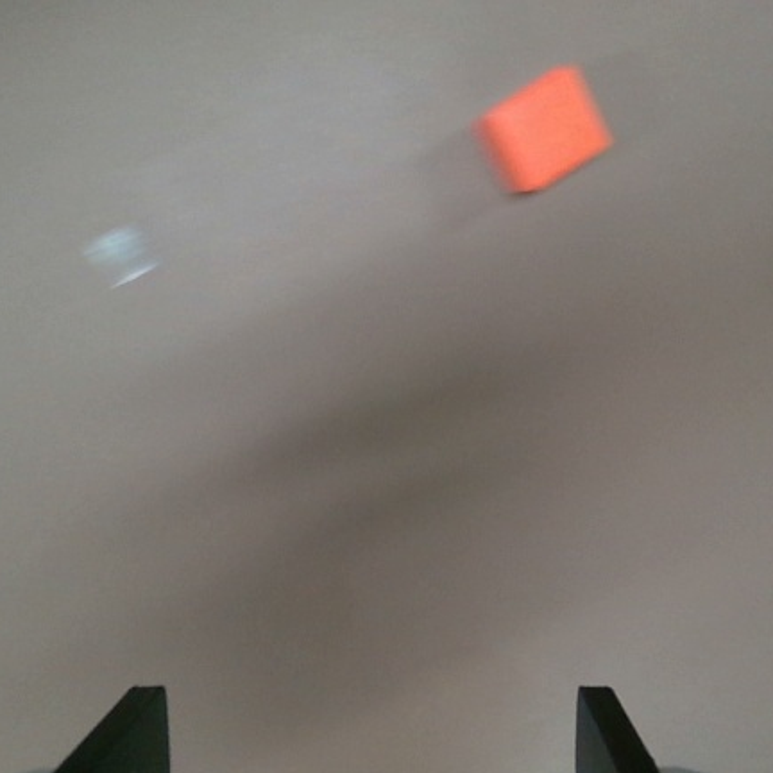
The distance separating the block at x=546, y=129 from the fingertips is 33.2 cm.
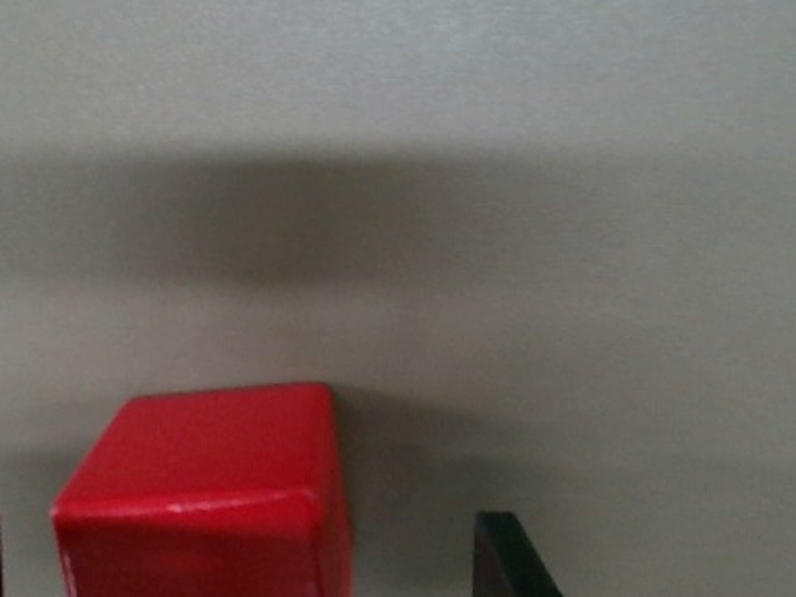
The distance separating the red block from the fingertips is 3.0 cm.
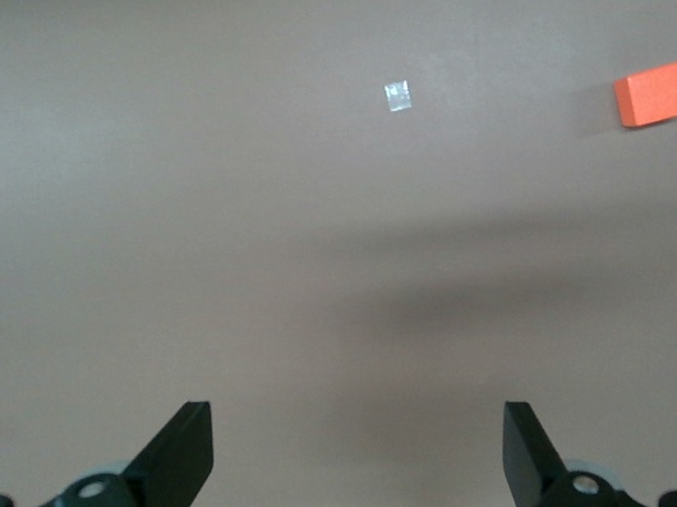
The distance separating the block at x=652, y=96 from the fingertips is 44.1 cm.
